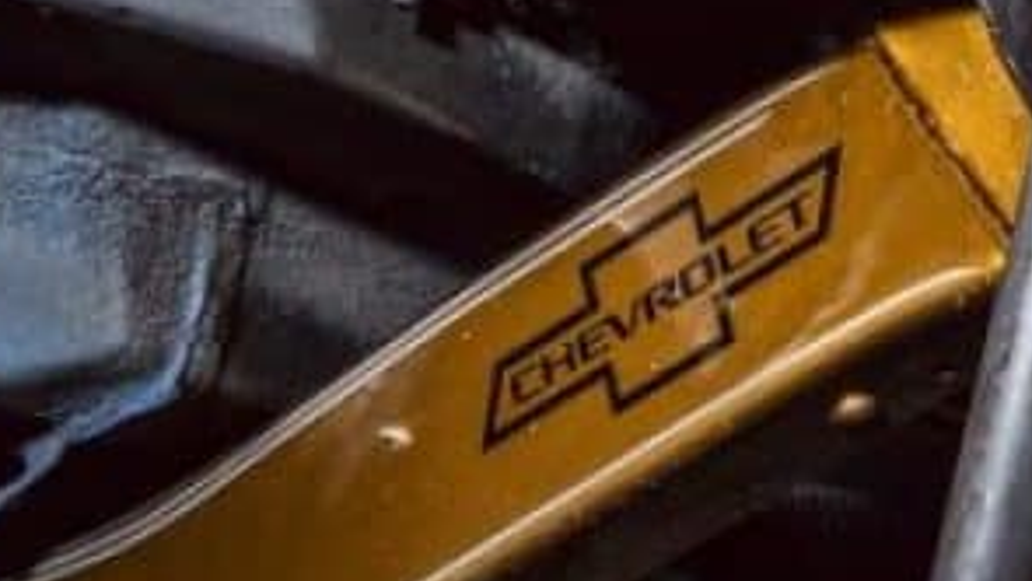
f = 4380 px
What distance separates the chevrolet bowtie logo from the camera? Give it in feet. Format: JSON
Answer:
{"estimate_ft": 6.5}
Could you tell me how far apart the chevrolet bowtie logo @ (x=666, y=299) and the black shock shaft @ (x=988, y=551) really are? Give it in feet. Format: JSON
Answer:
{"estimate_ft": 1.2}
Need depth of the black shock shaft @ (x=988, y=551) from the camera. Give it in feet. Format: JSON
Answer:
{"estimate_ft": 5.5}
